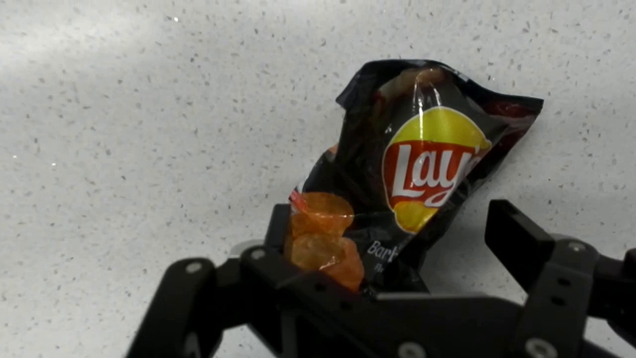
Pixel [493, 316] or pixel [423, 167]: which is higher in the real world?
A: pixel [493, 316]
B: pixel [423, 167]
A
